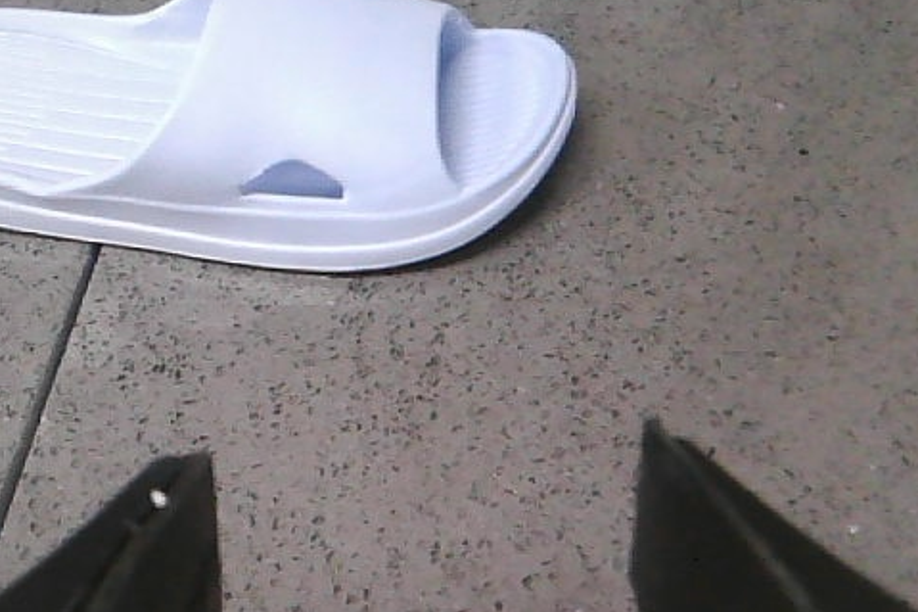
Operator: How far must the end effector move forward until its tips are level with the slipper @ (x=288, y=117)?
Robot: 179mm.
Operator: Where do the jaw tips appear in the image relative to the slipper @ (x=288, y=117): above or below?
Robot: Below.
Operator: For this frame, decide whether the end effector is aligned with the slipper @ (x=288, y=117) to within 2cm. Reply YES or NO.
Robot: NO.
